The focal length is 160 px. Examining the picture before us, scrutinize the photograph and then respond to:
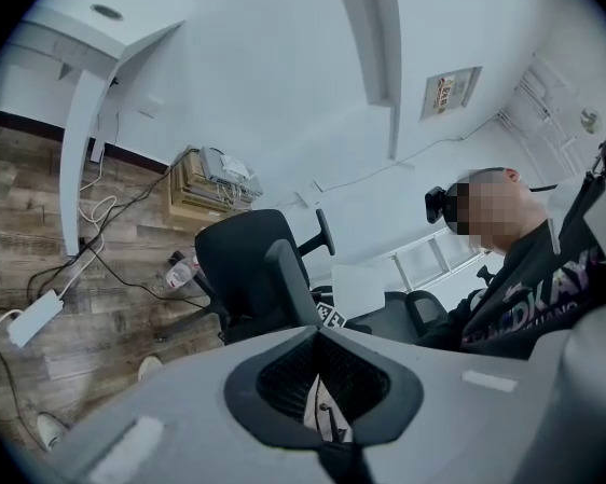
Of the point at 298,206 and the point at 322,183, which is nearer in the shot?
the point at 322,183

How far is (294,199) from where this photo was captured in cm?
157.8

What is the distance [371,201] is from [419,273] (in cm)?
81.9

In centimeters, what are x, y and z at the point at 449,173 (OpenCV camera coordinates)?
(144.0, -71.2, 120.9)

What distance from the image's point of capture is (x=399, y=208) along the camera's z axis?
1385mm

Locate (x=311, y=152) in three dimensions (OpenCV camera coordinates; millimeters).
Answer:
(54, -681, 1157)

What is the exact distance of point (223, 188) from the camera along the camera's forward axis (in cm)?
84.3

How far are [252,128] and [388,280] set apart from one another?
1525 mm

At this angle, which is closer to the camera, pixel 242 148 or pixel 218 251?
pixel 218 251

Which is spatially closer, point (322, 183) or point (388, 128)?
point (388, 128)

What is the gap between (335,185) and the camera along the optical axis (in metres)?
1.582

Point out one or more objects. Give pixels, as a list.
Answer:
- person [528, 289]

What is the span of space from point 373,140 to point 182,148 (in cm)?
136.1

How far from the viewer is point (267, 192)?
1373 millimetres

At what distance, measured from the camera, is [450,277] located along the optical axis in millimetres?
1050

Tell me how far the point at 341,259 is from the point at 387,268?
45.6 centimetres

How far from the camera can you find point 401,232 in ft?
4.510

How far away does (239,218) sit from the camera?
53.3 centimetres
